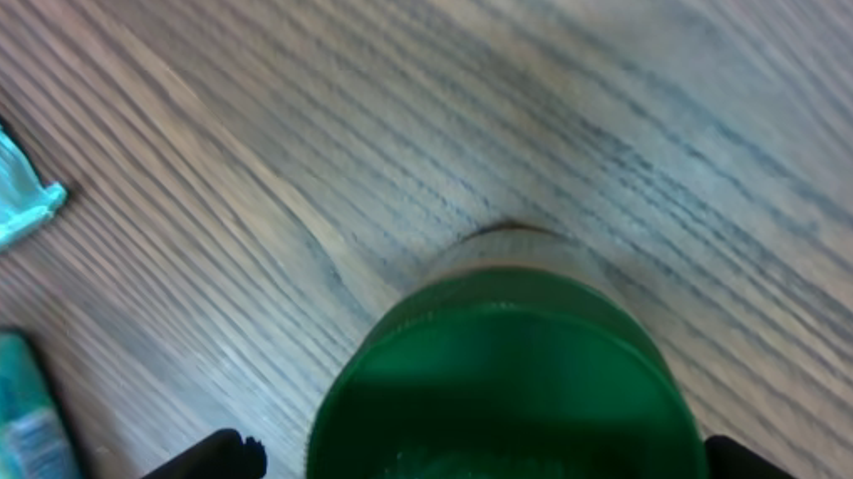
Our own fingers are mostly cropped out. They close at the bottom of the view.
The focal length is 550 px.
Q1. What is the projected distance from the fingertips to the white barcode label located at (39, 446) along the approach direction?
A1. 2.4 inches

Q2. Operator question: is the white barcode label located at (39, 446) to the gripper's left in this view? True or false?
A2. True

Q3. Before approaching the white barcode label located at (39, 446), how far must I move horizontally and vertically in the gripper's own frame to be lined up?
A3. Left by 5.7 inches / down by 2.2 inches

